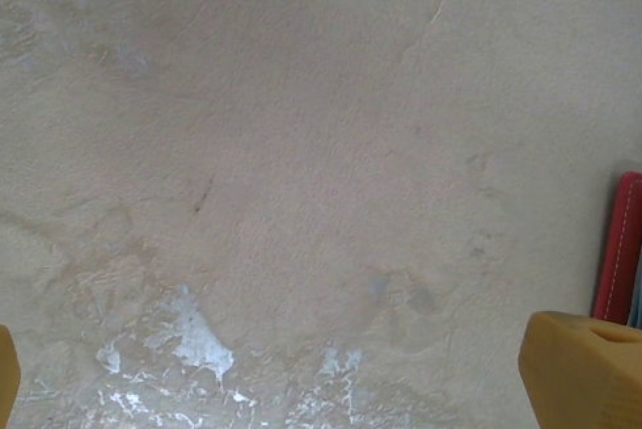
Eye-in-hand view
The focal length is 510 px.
### What depth would a depth sensor at the camera report for the red wallet near (617, 278)? No need to be exact.
207 millimeters, roughly.

### distance left right from fingers to the red wallet near (617, 278)? No need to be exact.
Looks like 146 millimeters right.

